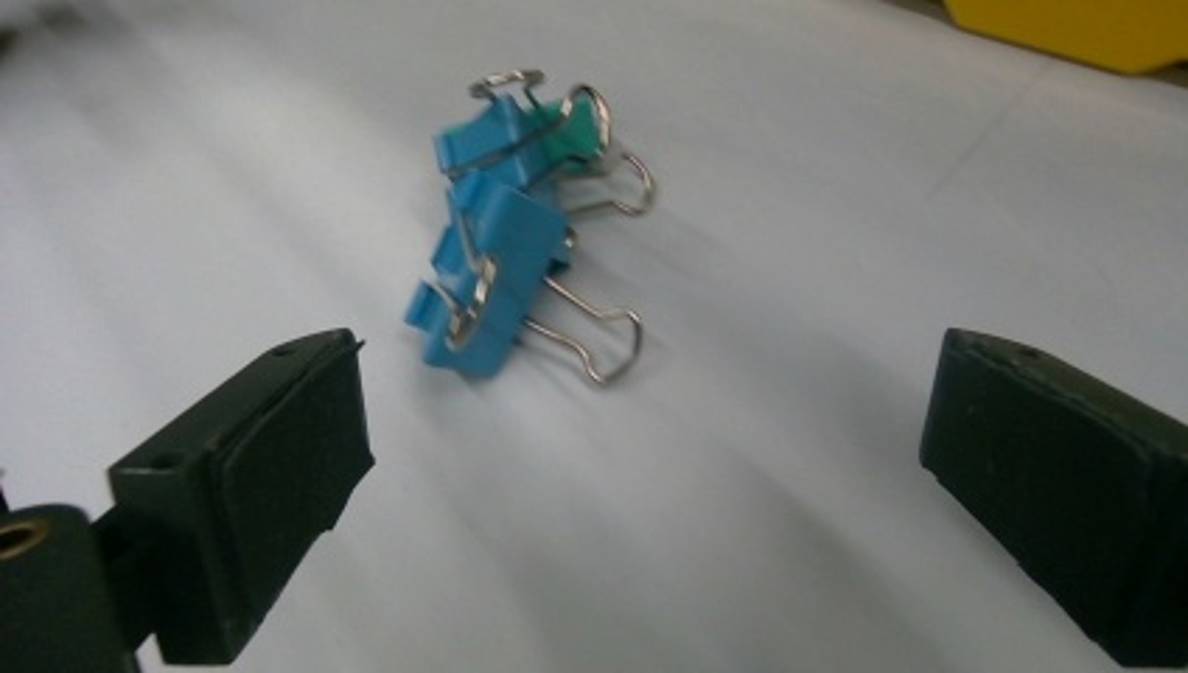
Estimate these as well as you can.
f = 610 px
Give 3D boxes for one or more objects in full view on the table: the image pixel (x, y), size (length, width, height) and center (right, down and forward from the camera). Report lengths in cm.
- blue binder clip: [497, 250]; [5.4, 4.0, 2.8]; [-1.8, -1.0, 14.1] cm

